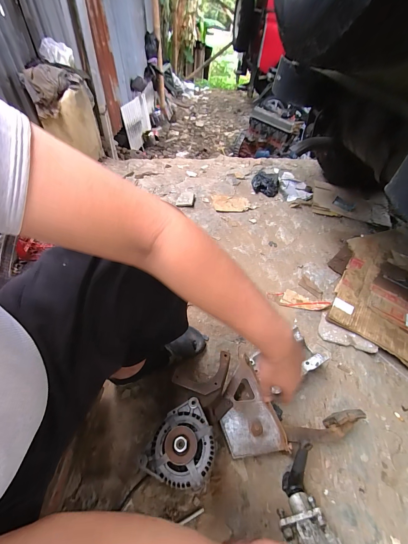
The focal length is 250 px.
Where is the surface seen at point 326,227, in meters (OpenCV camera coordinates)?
(0.597, -0.214, 1.206)

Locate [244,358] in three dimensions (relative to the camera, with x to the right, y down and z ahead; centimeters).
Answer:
(11.5, 24.6, 70.4)

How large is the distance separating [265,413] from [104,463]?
16.15 inches

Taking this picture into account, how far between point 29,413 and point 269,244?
3.363ft

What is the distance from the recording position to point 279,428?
61.2 cm

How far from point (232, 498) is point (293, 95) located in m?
1.174

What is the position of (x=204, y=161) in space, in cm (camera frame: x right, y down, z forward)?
(0.1, -72.6, 163.6)

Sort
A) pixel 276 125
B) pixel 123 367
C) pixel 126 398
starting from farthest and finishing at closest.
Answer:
pixel 276 125 > pixel 126 398 > pixel 123 367

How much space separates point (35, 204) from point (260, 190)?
1.291 metres

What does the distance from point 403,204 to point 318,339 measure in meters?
0.535

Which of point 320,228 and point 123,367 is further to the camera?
point 320,228

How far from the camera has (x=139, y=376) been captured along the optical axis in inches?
26.82

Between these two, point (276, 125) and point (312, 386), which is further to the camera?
point (276, 125)

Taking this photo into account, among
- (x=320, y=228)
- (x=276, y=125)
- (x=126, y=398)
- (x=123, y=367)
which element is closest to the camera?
(x=123, y=367)

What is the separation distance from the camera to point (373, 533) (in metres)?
0.537

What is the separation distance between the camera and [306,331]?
0.866m

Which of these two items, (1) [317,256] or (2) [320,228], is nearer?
(1) [317,256]

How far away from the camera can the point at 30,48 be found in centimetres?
111.6

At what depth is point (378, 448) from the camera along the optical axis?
0.640 meters

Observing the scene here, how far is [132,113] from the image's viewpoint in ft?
7.994

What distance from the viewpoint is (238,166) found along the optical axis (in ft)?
5.228

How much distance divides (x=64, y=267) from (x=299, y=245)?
100.8 cm

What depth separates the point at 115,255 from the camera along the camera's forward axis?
270 mm
